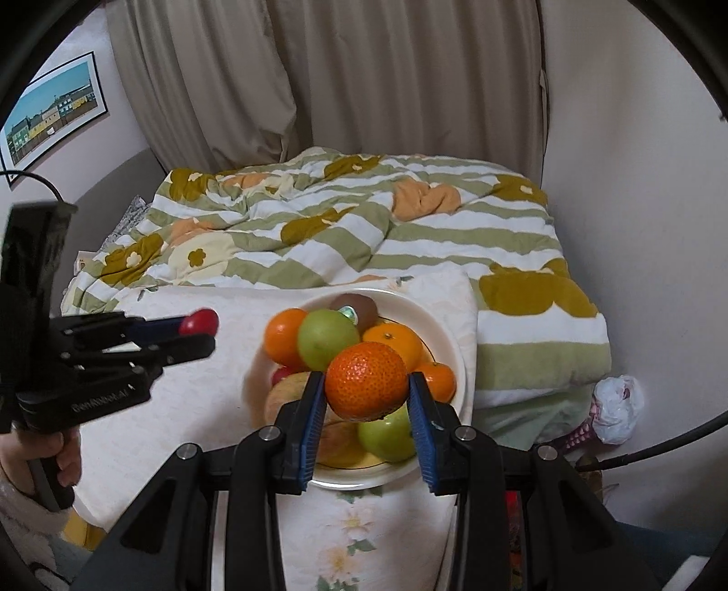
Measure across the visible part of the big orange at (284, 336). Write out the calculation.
Actual size ~ 5.3 cm
Edges: (283, 365), (286, 309)
Size in the image = sqrt((286 - 283)**2 + (365 - 309)**2) = 56 px
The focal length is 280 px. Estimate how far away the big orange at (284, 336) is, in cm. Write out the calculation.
Distance from the camera = focal length * actual size / size in the image = 280 * 5.3 / 56 = 26.5 cm
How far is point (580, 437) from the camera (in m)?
0.492
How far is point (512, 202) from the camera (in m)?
0.736
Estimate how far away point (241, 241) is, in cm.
76.1
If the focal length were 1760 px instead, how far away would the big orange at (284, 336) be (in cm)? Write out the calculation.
Distance from the camera = focal length * actual size / size in the image = 1760 * 5.3 / 56 = 166.6 cm
